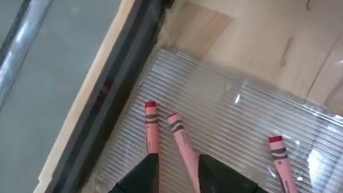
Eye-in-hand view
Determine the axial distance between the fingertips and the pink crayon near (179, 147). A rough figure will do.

7 cm ahead.

